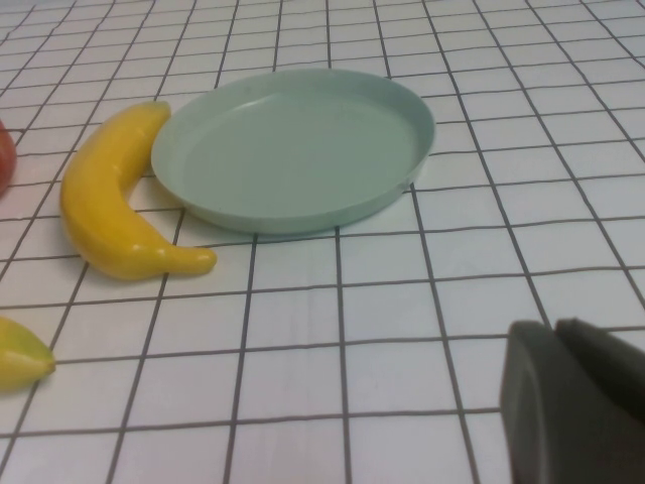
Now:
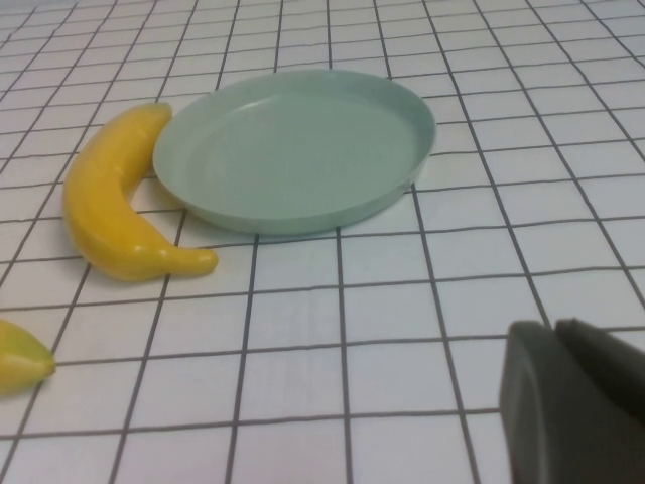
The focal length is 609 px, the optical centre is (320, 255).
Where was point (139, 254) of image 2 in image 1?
[137, 253]
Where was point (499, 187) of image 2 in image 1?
[498, 186]
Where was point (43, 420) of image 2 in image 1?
[41, 419]
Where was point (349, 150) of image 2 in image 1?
[348, 150]
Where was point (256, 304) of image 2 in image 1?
[254, 303]
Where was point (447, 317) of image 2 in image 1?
[447, 316]
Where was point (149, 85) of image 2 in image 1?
[148, 83]
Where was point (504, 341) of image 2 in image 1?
[504, 341]
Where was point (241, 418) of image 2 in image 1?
[239, 417]
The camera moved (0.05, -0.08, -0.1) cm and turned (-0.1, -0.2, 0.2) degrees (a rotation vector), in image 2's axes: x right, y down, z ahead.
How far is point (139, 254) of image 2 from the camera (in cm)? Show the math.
Same point in image 1: (137, 253)
Lens distortion: small
Corrected for the turn = (137, 253) rotated by (0.1, 0.2, -0.2) degrees = (139, 253)
Disparity in y = 253 - 254 = -1 px, too small to triangulate
Estimated depth ≈ 33.1 cm
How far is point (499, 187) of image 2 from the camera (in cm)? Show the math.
Same point in image 1: (498, 186)
Lens distortion: small
Corrected for the turn = (498, 186) rotated by (0.1, 0.2, -0.2) degrees = (500, 184)
Disparity in y = 184 - 187 = -3 px, too small to triangulate
Estimated depth ≈ 38.7 cm
